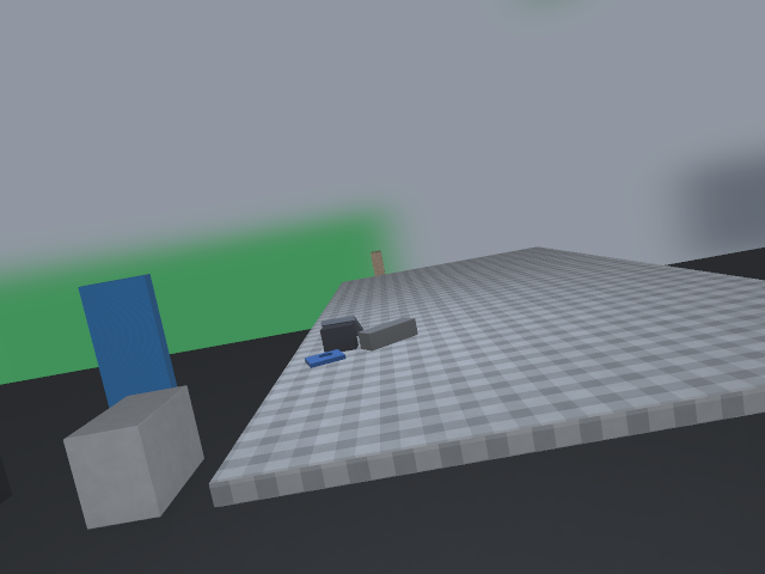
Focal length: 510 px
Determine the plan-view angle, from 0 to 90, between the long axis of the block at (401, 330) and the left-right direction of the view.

about 36 deg

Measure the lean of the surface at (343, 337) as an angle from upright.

about 0 deg

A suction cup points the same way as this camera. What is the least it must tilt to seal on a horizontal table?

about 83 deg

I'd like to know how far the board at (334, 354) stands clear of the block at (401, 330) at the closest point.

about 4.2 cm

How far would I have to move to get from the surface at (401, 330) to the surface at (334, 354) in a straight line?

about 14.1 cm

